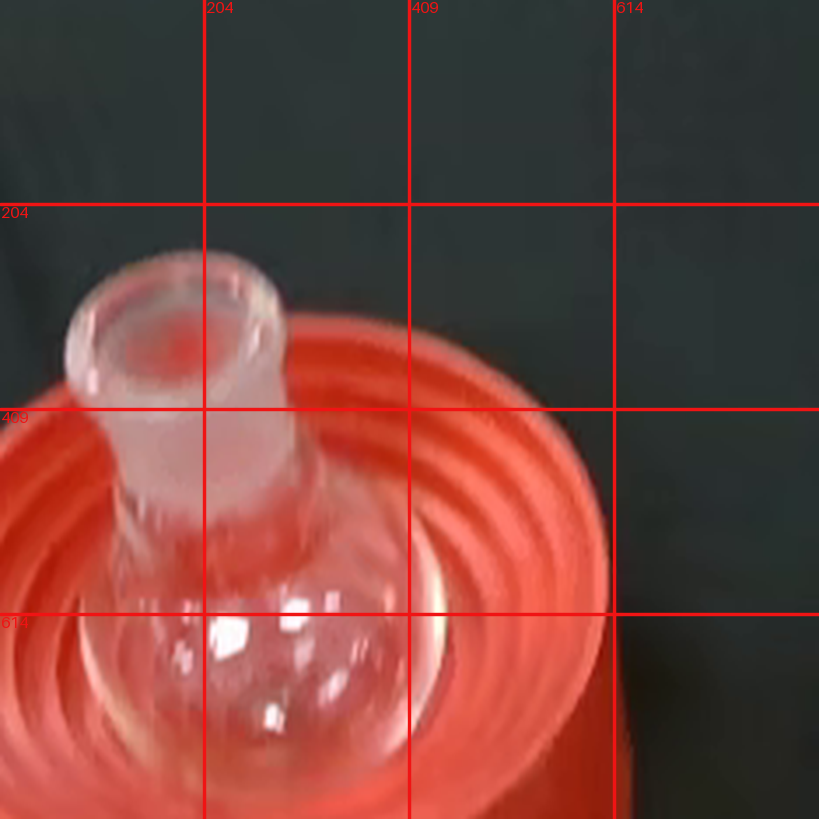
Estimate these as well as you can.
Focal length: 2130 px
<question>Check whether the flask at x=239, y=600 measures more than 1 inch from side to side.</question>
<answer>Yes</answer>
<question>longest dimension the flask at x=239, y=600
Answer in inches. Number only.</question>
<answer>2.8</answer>
